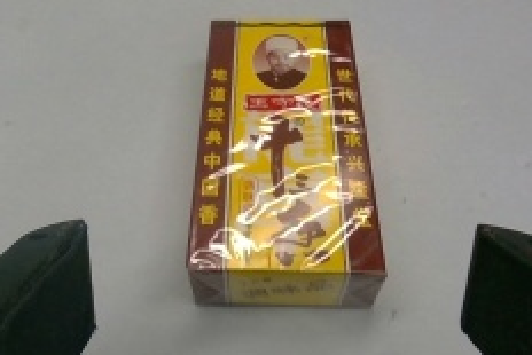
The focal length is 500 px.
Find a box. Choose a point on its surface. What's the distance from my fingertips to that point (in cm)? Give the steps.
Where the fingertips would meet: at (274, 250), depth ≈ 11.2 cm
Box: at (285, 227), depth ≈ 15.0 cm
Ahead = object depth − fingertip depth = 15.0 − 11.2 = 3.8 cm
Right of the fingertips ≈ 0.7 cm
Down from the fingertips ≈ -0.5 cm
Total distance = √(ahead² + right² + down²) = √(3.8² + 0.7² + (-0.5)²) = 3.9 cm
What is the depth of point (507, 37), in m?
0.232
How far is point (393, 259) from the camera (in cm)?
16.9
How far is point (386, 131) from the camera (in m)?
0.202
